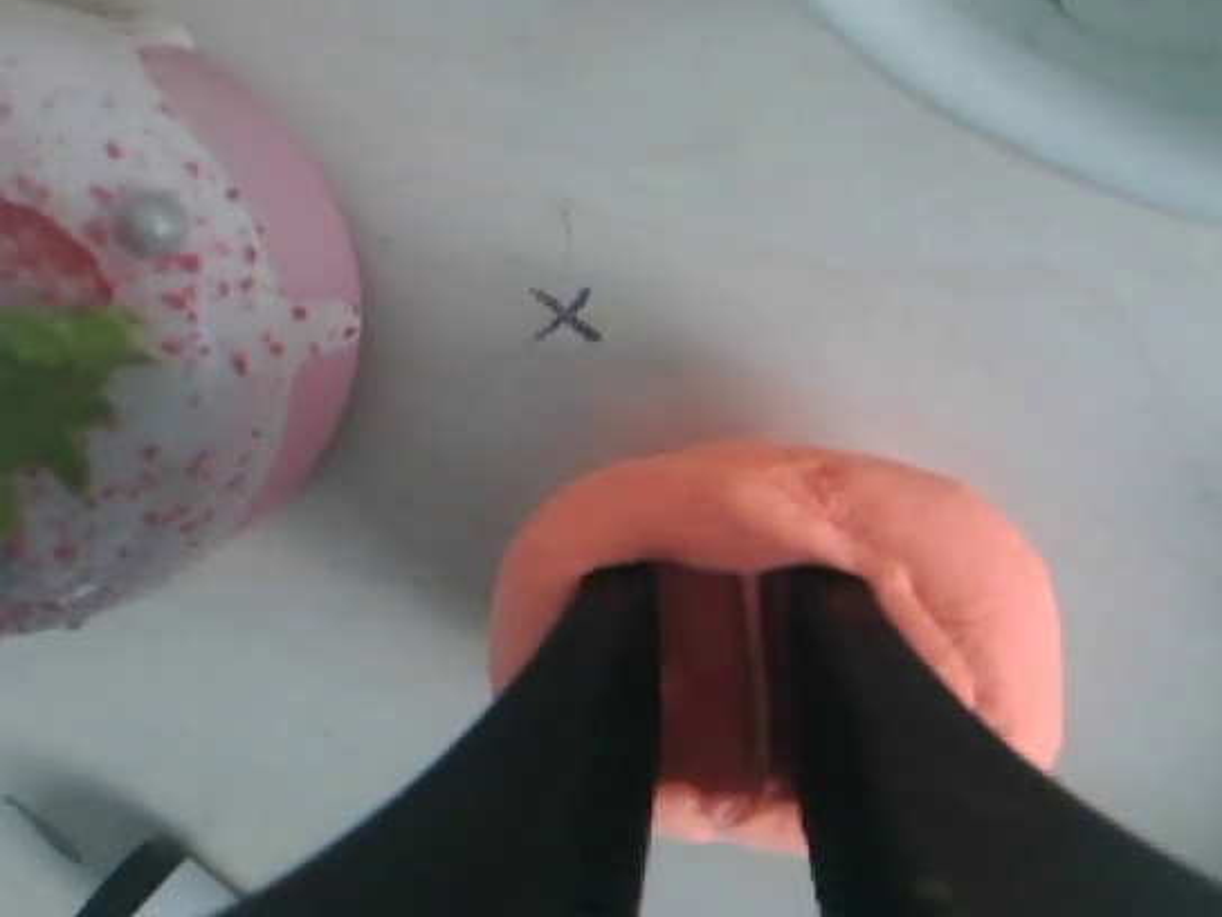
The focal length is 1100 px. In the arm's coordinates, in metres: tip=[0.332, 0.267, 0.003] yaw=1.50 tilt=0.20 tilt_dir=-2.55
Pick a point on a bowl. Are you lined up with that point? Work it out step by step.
Bowl: pixel (1191, 23)
Where the gripper would land: (729, 644)
Gap right in the image ≈ 0.044 m
Gap up in the image ≈ 0.066 m
Image right, in the arm's axes = (cos(yaw), sin(yaw)) = (cos(1.50), sin(1.50)) = (0.071, 0.997)
Image up, in the arm's axes = (-sin(yaw), cos(yaw)) = (-0.997, 0.071)
Move = gap right · image right + gap up · image up = 0.044 · (0.071, 0.997) + 0.066 · (-0.997, 0.071) = (-0.063, 0.049) m
Target = tip + move = (0.332, 0.267) + (-0.063, 0.049) = (0.269, 0.316) m
Distance to move = √((-0.063)² + 0.049²) = 0.080 m
Lined up (within 0.02 m)? 0.080 ≥ 0.02, so no
